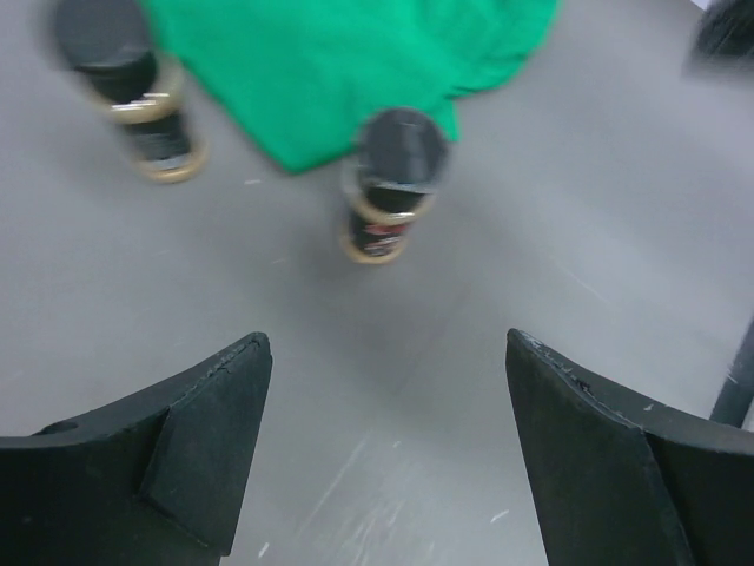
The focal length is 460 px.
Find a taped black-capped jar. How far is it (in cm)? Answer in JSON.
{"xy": [103, 38], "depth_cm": 17.1}
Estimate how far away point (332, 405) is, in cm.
25.9
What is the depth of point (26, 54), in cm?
27.1
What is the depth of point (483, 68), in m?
0.31
